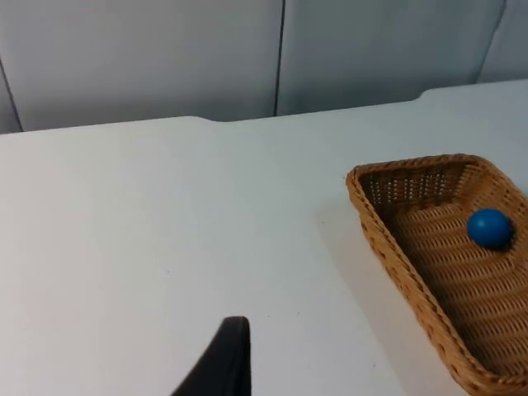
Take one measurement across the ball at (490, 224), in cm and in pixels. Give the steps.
True size ≈ 4.6 cm
Edges: (490, 209), (490, 249)
Size in pixels = 249 − 209 = 40 px
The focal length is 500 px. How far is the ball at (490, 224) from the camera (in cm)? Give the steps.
Distance = focal length × true size ÷ size in pixels = 500 × 4.6 ÷ 40 = 57.5 cm
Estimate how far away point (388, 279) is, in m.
0.559
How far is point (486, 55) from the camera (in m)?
0.952
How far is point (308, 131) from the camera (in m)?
0.783
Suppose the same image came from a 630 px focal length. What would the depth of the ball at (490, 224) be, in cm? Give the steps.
Distance = focal length × true size ÷ size in pixels = 630 × 4.6 ÷ 40 = 72.5 cm
